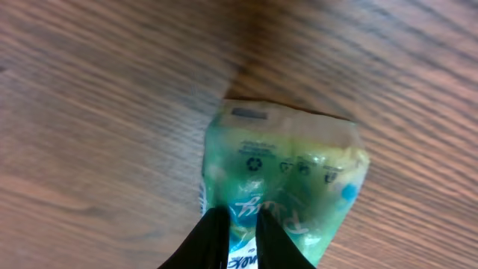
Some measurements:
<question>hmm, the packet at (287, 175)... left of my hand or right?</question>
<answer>Right.</answer>
